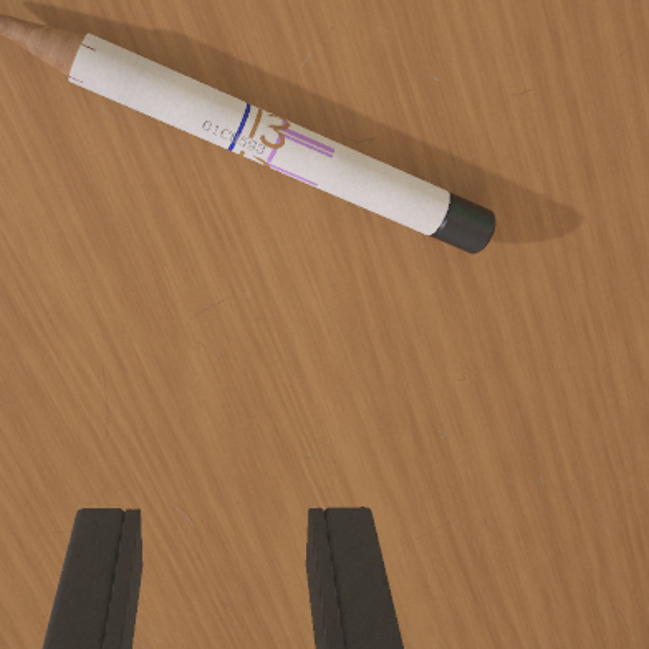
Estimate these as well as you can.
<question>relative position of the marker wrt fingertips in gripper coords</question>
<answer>6 millimeters to the right; 31 millimeters up; 98 millimeters forward</answer>
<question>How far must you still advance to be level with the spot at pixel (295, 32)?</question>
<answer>110 millimeters</answer>
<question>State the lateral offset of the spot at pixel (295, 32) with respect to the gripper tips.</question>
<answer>17 millimeters to the right</answer>
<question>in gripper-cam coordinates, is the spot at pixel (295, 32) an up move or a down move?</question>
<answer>up</answer>
